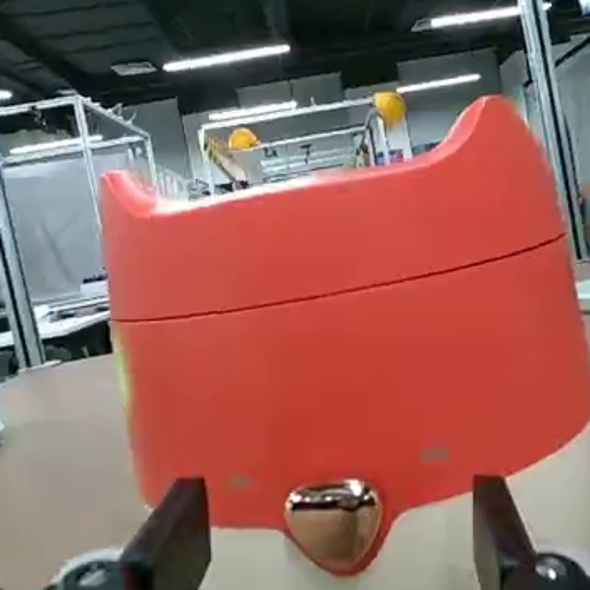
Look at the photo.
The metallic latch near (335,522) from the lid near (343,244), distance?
7.3 centimetres
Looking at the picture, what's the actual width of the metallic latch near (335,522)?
2.5 centimetres
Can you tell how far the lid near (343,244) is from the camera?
17.0 centimetres
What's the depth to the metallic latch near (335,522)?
16.9 centimetres
